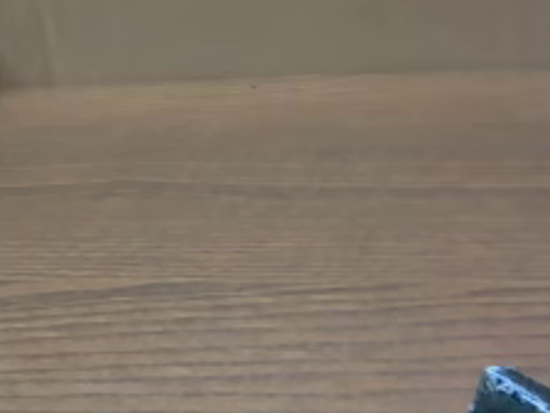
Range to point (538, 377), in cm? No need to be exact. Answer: Approx. 37 centimetres.
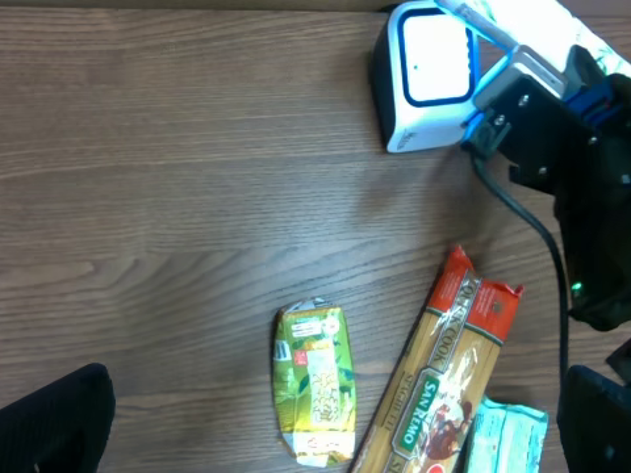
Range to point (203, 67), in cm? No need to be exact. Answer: Approx. 44 centimetres.
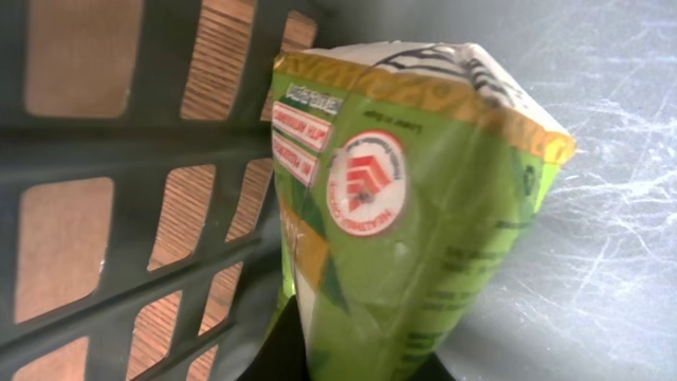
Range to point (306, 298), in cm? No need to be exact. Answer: Approx. 7 centimetres.
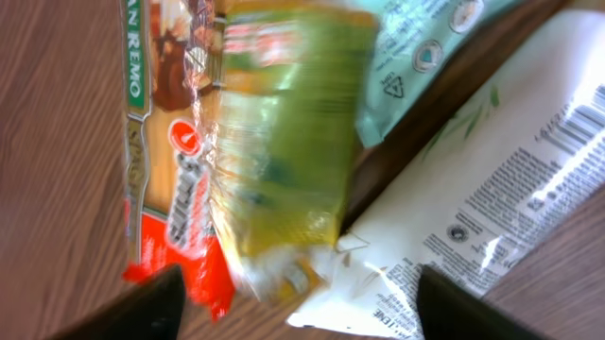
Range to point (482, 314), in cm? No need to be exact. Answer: Approx. 6 centimetres.
